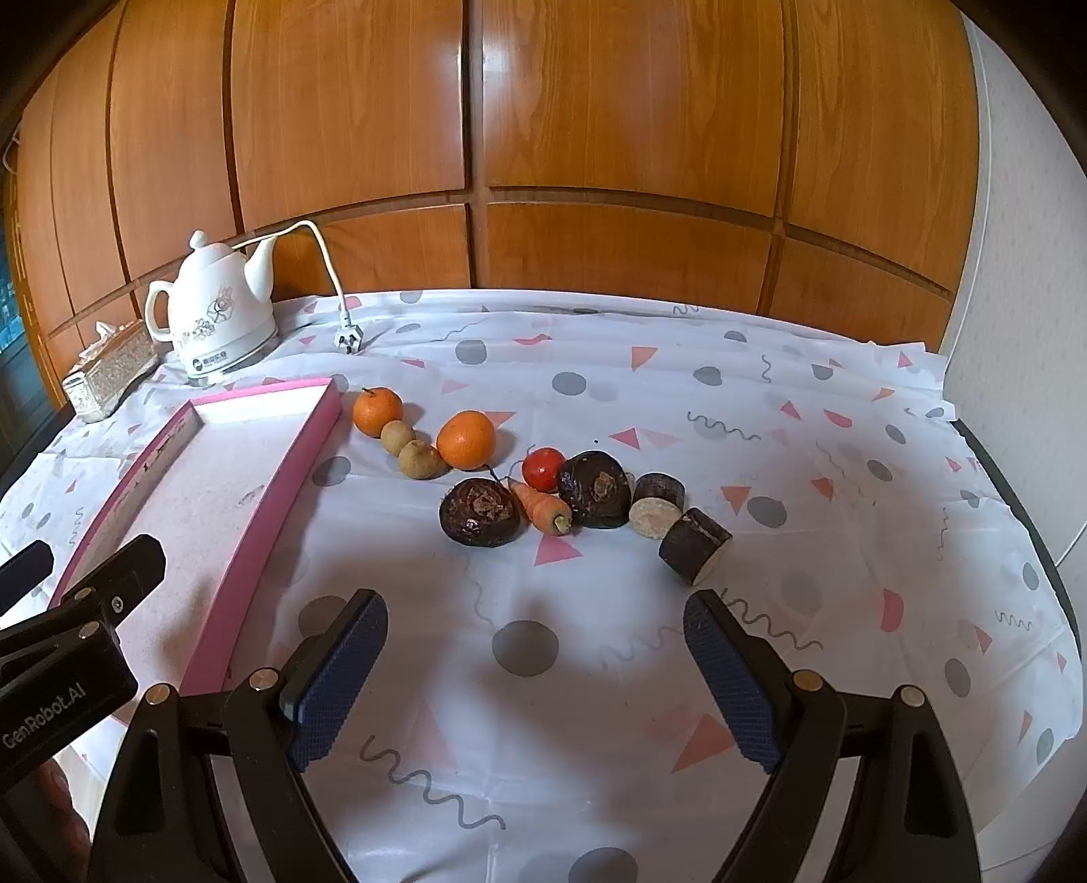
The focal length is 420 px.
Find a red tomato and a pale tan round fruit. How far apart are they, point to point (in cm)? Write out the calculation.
Red tomato: at (541, 467), depth ≈ 25.8 cm
Pale tan round fruit: at (416, 461), depth ≈ 26.3 cm
Difference in the image plane ≈ 8.0 cm
Depth difference = 26.3 − 25.8 = 0.5 cm
Straight-line distance = √(difference in the image plane² + depth difference²) = √(8.0² + 0.5²) = 8.0 cm
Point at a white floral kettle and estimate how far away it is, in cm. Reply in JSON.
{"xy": [221, 295], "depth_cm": 36.0}
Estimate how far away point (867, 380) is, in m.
0.353
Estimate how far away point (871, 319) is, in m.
0.435
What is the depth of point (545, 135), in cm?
36.2
